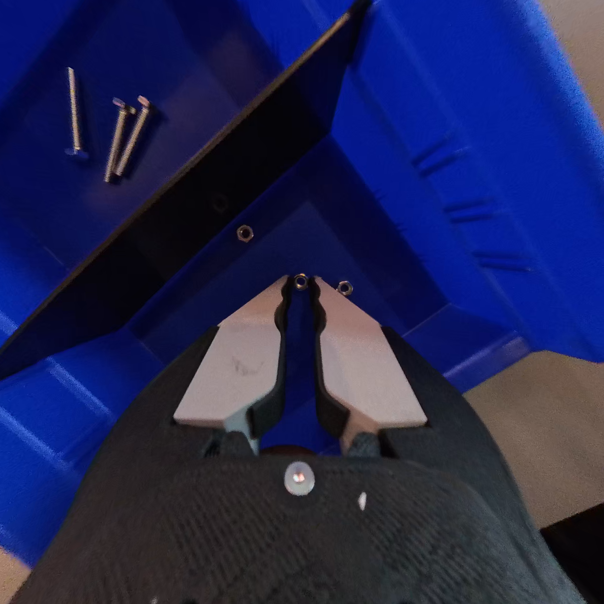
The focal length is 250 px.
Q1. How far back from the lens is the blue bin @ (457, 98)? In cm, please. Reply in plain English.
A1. I'd estimate 7.1 cm.

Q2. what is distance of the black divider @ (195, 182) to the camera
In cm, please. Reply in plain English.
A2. It's roughly 9.1 cm from the lens.

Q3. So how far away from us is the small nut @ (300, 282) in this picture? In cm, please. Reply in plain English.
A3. Close to 16.3 cm.

